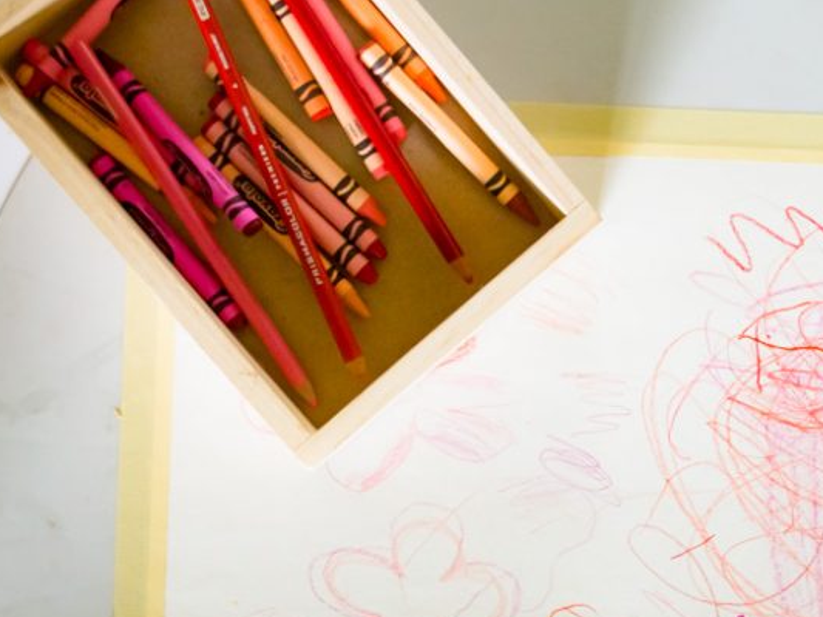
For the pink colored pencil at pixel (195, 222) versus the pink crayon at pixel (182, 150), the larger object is the pink colored pencil.
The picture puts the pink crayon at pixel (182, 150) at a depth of 60 centimeters.
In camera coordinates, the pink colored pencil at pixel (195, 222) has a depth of 60 centimeters.
